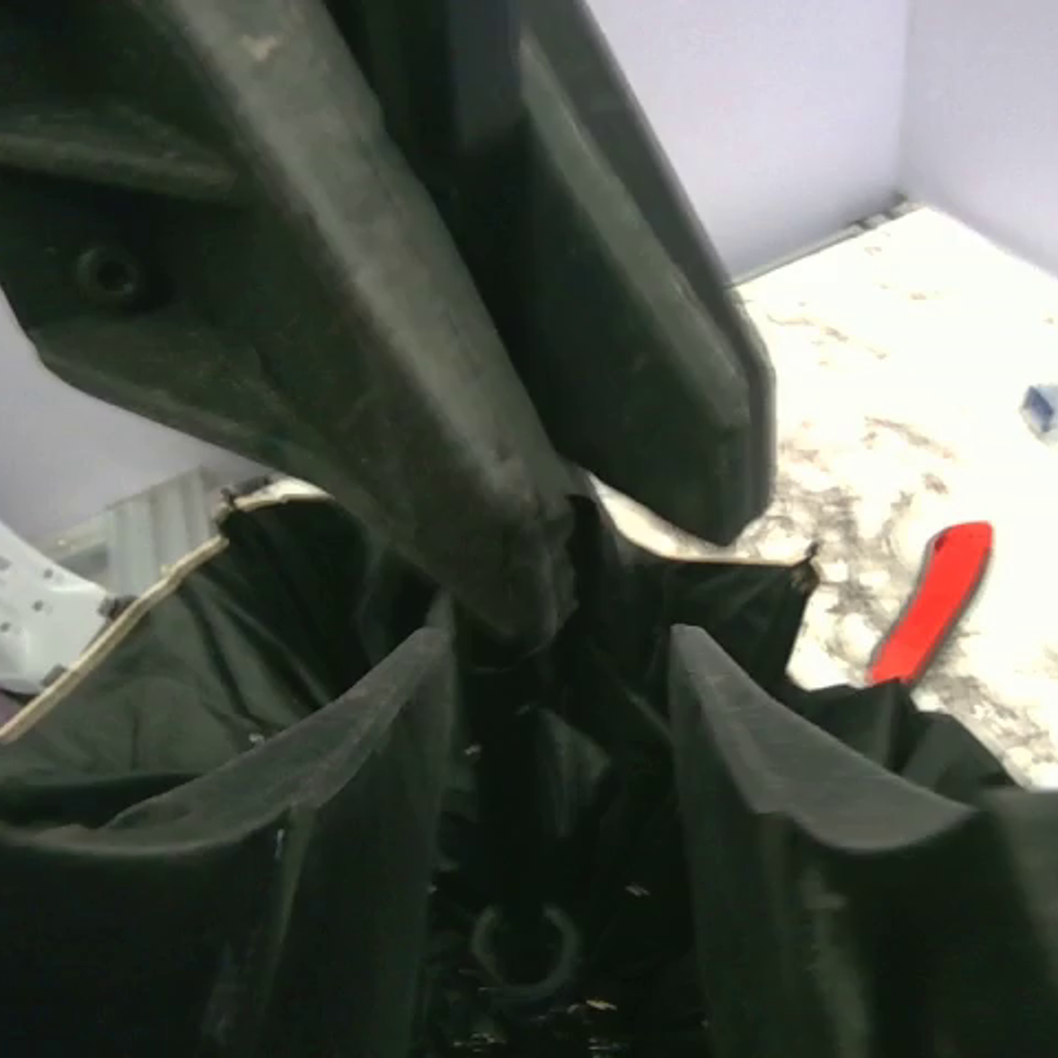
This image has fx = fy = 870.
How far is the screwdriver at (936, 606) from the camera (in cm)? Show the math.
True size ≈ 3.3 cm
Edge pixels: (910, 594), (960, 618)
Size in pixels = sqrt((960 - 910)^2 + (618 - 594)^2) = 55 px
Depth = focal length * true size / size in pixels = 870 * 3.3 / 55 = 52.2 cm
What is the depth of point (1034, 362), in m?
0.683
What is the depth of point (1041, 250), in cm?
74.8
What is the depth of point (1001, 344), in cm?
70.2
